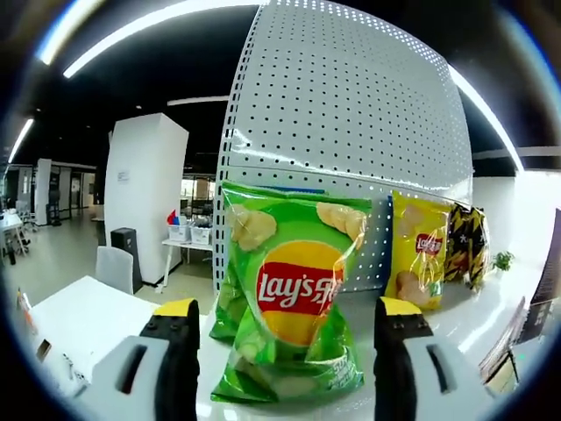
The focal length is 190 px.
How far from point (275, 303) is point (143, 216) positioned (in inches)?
105.91

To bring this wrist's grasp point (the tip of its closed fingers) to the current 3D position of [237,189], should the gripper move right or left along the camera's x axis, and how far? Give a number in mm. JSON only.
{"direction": "left", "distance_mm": 38}

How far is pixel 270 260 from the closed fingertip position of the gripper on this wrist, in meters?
0.029

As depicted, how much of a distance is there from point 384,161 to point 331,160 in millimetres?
113

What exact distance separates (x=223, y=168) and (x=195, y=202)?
16.158ft

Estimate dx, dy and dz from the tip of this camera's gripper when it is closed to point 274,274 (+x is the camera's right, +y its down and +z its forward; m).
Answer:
(-0.004, -0.015, -0.023)

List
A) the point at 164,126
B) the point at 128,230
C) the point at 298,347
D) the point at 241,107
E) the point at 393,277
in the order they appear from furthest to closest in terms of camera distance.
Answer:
the point at 164,126
the point at 128,230
the point at 241,107
the point at 393,277
the point at 298,347

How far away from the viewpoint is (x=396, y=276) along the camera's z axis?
0.231m

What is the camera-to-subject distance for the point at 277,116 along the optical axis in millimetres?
287

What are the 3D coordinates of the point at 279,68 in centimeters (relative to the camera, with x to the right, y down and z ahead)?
(-1.4, -27.8, 27.7)

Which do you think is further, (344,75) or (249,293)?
(344,75)

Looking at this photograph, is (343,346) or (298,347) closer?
(298,347)

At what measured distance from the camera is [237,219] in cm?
13.2

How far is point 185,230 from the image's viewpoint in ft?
7.077

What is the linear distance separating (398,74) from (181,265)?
384.3cm

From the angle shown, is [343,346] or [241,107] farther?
[241,107]

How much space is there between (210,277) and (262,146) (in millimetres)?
3062

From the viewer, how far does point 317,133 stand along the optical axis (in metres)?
0.297

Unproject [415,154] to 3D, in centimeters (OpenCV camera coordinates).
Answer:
(28.4, -12.8, 32.1)

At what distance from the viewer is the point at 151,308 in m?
0.193

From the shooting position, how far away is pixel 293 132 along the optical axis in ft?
0.960

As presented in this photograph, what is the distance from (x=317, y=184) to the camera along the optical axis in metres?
0.301

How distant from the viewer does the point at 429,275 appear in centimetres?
20.7

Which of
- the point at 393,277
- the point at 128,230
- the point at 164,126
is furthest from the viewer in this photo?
the point at 164,126

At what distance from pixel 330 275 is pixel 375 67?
18.22 inches

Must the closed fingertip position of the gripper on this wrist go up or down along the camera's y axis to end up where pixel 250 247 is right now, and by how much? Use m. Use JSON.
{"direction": "up", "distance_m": 0.027}

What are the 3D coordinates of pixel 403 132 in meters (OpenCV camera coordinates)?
(0.255, -0.176, 0.314)
